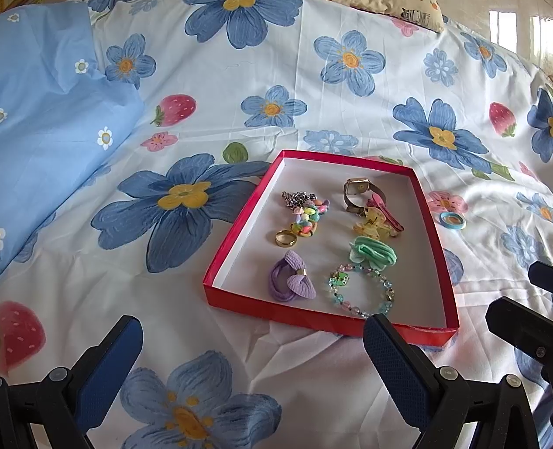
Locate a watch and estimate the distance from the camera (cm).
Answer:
(358,188), 35.8 cm

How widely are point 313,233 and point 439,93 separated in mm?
601

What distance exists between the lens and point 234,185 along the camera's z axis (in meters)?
0.369

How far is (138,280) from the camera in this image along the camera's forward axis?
0.264 meters

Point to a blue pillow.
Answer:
(0, 150)

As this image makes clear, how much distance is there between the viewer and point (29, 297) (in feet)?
0.710

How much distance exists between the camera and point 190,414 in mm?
154

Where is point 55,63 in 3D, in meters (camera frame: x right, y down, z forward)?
(-0.556, -0.440, 0.424)

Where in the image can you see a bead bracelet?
[369, 290]

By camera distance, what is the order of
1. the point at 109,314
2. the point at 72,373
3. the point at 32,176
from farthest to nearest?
the point at 32,176, the point at 109,314, the point at 72,373

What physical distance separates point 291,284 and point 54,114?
590 millimetres

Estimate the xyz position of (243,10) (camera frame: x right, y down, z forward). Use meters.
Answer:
(-0.061, -0.497, 0.474)

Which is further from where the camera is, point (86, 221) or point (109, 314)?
point (86, 221)

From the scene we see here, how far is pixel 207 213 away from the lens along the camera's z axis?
1.116 ft

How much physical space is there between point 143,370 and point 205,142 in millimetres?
456

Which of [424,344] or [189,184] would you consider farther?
[189,184]

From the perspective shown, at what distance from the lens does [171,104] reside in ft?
1.940

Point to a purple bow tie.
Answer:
(292, 282)

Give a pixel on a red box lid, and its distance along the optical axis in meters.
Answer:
[233, 234], 0.259 meters

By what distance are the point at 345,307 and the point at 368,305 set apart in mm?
23

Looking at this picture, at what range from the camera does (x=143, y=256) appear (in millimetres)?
294

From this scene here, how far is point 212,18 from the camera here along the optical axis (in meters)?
0.484

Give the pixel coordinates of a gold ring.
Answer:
(286, 239)
